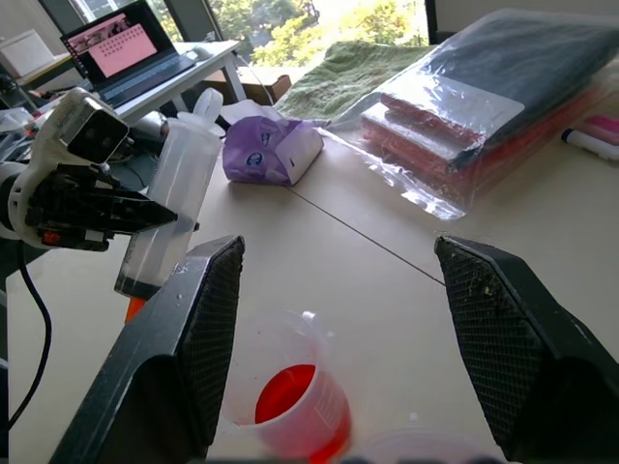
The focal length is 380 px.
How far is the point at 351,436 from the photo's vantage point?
10.73 inches

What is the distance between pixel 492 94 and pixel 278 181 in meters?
0.27

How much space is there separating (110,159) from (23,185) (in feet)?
0.20

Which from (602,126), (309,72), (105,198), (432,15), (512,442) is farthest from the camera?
(432,15)

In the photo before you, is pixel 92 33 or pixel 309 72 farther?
pixel 92 33

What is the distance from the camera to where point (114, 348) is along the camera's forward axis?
6.1 centimetres

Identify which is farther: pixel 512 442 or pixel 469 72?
pixel 469 72

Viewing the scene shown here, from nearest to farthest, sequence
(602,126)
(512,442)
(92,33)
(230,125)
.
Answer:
(512,442), (602,126), (230,125), (92,33)

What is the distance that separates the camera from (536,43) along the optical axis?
0.44m

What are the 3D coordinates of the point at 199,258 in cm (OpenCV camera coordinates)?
(-2.2, 0.6, 8.0)

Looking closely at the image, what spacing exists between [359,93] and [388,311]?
38.4 cm

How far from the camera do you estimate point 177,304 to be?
0.219ft

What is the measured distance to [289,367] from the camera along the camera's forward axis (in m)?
0.28

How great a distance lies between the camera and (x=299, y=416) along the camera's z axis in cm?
21.6

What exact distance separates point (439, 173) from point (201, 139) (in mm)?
241

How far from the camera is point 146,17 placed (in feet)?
4.48

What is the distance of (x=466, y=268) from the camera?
0.272ft

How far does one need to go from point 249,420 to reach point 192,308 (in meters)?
0.23

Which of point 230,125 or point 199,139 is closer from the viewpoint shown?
point 199,139

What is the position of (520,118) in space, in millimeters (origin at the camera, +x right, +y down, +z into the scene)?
(214, -113, 378)

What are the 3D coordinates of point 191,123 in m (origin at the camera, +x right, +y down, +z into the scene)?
(-0.090, -0.086, 0.304)

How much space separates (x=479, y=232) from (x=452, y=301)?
0.30m

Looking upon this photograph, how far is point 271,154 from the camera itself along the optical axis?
1.626 feet
